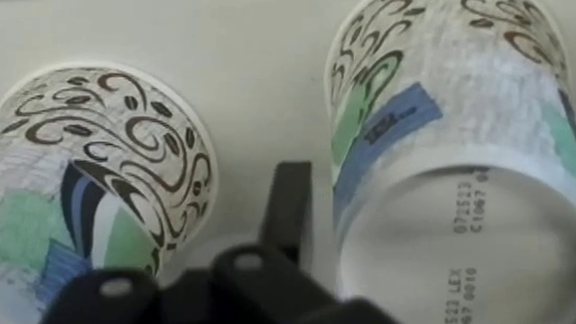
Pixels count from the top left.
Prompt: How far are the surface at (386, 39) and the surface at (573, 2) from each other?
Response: about 7.4 centimetres

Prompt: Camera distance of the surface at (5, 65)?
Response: about 29.4 centimetres

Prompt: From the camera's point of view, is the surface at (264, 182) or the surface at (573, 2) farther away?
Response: the surface at (264, 182)

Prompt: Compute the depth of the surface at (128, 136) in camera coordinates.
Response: about 26.1 centimetres

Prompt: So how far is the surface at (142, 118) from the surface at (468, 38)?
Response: about 11.9 centimetres

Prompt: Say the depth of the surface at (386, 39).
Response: about 22.4 centimetres

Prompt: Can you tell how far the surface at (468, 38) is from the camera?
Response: about 20.7 centimetres

